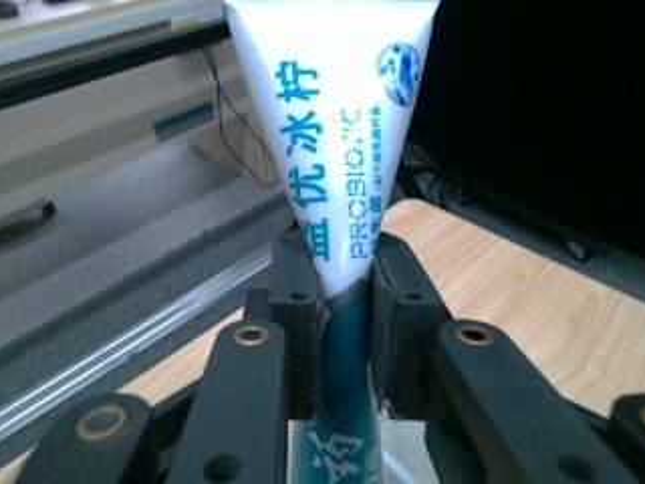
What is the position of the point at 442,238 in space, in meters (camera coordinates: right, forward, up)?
(0.142, 0.531, 0.004)

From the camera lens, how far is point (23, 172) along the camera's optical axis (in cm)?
106.2

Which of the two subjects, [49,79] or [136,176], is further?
[136,176]

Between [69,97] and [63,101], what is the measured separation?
18 mm

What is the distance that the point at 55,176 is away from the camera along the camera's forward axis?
1122 millimetres

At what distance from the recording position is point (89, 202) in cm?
162.8

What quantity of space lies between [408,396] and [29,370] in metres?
1.309

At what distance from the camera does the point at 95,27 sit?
999 mm

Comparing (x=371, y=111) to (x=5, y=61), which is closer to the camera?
(x=371, y=111)

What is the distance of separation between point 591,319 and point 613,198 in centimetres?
78.9

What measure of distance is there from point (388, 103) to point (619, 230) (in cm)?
125.4

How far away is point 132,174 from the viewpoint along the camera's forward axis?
5.853 ft

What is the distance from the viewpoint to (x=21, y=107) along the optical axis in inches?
39.15

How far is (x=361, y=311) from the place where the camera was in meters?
0.093

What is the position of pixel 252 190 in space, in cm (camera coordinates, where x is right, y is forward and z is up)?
(-26.8, 166.0, 19.7)

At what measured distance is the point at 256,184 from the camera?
1692 mm

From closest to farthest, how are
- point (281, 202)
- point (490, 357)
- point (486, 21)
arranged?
point (490, 357)
point (486, 21)
point (281, 202)
